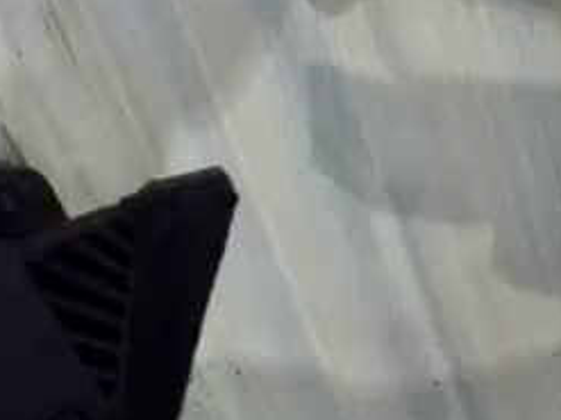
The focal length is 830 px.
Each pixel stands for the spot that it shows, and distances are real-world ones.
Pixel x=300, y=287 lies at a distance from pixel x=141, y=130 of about 8.2 cm.
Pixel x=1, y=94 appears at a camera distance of 34.2 cm.
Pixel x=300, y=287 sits 31.5 cm from the camera.
